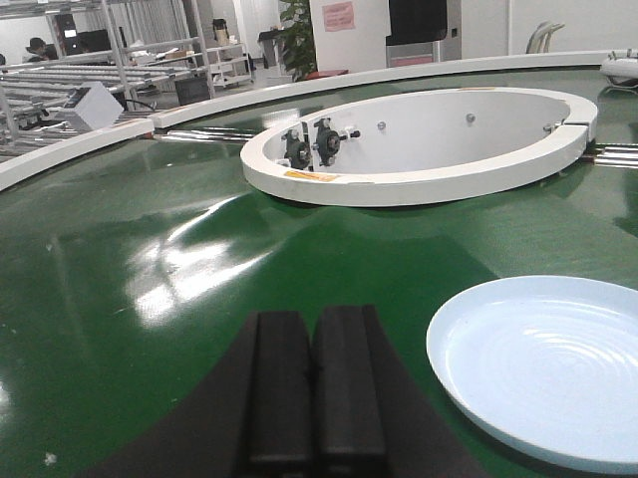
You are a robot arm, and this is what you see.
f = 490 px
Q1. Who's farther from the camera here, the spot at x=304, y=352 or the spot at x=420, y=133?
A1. spot at x=420, y=133

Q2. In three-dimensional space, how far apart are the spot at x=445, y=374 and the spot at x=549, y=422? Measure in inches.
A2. 2.6

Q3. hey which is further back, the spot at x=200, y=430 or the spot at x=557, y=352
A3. spot at x=557, y=352

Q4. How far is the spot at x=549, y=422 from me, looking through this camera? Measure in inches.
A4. 11.4

